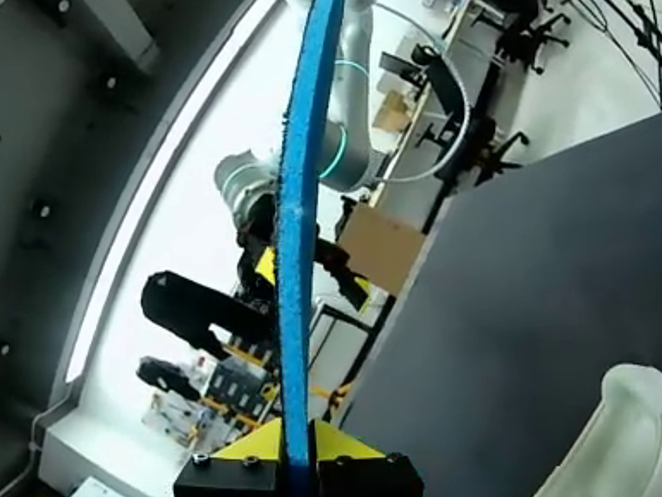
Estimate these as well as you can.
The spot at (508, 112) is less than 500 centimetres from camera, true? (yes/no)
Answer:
yes
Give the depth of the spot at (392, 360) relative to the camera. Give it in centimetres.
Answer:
approx. 82.1 centimetres
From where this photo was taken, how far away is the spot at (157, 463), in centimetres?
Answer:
approx. 290.2 centimetres
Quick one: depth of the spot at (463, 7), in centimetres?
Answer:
approx. 301.8 centimetres
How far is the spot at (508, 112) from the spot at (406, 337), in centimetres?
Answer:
approx. 293.1 centimetres
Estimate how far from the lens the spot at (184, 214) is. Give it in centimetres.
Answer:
approx. 320.0 centimetres
